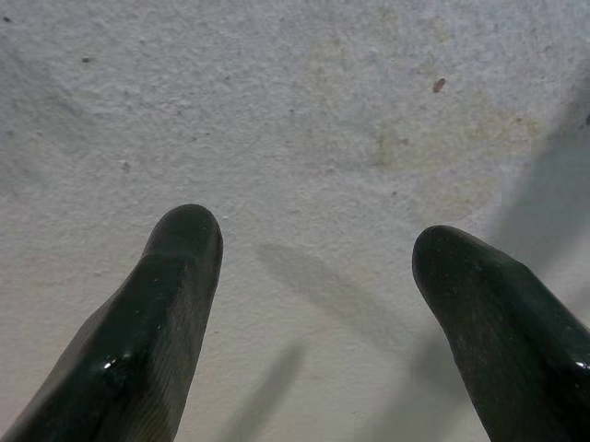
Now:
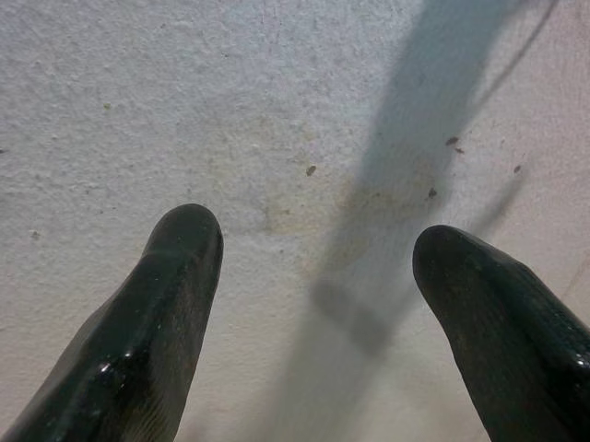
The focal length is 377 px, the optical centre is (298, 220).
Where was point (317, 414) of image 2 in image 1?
[417, 389]
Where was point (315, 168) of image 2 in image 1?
[445, 81]
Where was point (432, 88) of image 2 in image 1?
out of view
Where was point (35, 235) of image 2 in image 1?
[126, 166]
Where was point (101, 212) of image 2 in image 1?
[194, 138]
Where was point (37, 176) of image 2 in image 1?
[125, 92]
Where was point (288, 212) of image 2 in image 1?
[406, 142]
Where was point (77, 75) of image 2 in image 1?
out of view
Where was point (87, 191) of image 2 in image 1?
[178, 112]
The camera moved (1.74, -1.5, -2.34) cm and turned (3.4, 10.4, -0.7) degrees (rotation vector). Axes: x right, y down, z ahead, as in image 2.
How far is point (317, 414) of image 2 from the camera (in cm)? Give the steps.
Match in image 1: (417, 389)
Lens distortion: small
Corrected for the turn = (417, 389) rotated by (-3.4, -10.4, 0.7) degrees = (345, 410)
Disparity in x = 345 − 317 = 28 px
Pixels from centre = 345 − 298 = 47 px
Depth = (focal length × move right − pixels from centre × move ahead) ÷ disparity = (377 × 1.74 − 47 × (-2.34)) ÷ 28 = (655.98 − (-109.98)) ÷ 28 = 765.96 ÷ 28 = 27.4 cm
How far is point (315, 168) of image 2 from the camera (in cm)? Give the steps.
Match in image 1: (445, 81)
Lens distortion: small
Corrected for the turn = (445, 81) rotated by (-3.4, -10.4, 0.7) degrees = (370, 114)
Disparity in x = 370 − 315 = 55 px
Pixels from centre = 370 − 298 = 72 px
Depth = (focal length × move right − pixels from centre × move ahead) ÷ disparity = (377 × 1.74 − 72 × (-2.34)) ÷ 55 = (655.98 − (-168.48)) ÷ 55 = 824.46 ÷ 55 = 15.0 cm
